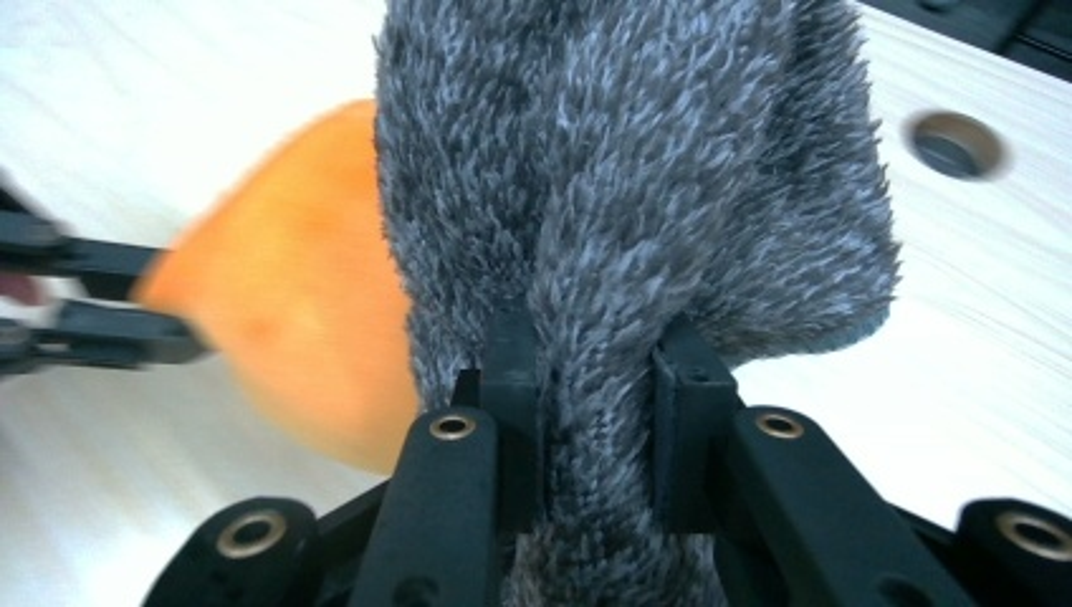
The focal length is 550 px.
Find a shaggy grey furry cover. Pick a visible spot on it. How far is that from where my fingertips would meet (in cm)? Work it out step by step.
Where the fingertips would meet: at (578, 335), depth ≈ 11.2 cm
Shaggy grey furry cover: at (633, 163), depth ≈ 7.7 cm
Ahead = object depth - fingertip depth = 7.7 - 11.2 = -3.5 cm
Right of the fingertips ≈ 0.5 cm
Down from the fingertips ≈ -2.6 cm
Distance = √(ahead² + right² + down²) = √((-3.5)² + 0.5² + (-2.6)²) = 4.4 cm
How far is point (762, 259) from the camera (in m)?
0.096
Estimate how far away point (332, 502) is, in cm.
21.2
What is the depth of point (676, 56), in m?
0.074
